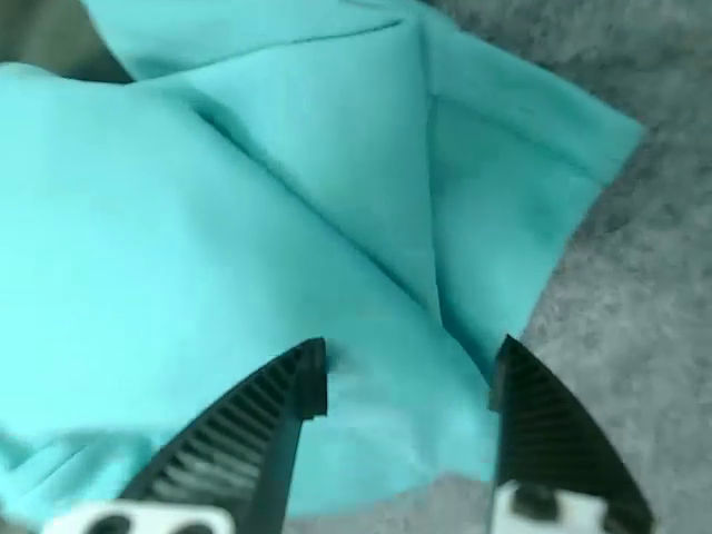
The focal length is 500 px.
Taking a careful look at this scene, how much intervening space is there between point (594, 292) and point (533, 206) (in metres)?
0.03

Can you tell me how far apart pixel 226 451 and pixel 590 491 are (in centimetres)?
6.0

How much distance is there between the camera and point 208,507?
0.08 metres

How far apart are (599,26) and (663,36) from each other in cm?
1.6

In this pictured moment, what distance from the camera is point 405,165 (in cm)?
14.3

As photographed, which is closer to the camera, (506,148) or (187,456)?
(187,456)

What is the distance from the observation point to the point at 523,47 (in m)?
0.13

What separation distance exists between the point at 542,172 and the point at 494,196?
14 mm

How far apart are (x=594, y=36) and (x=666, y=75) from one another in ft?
0.07

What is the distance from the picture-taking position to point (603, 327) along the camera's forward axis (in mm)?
150

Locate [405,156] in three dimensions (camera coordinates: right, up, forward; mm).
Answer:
(16, 30, 142)

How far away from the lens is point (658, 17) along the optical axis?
0.407 ft

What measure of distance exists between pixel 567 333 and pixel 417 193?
6.2 cm

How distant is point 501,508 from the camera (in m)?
0.07

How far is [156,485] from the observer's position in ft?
0.28

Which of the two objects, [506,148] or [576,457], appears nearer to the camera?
[576,457]

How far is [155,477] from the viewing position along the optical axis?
0.280ft

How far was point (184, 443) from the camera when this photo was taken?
93mm

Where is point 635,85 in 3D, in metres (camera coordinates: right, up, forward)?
(0.074, 0.046, 0.131)

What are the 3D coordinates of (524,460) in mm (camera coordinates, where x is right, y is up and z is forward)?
(30, -33, 85)

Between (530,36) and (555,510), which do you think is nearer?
(555,510)
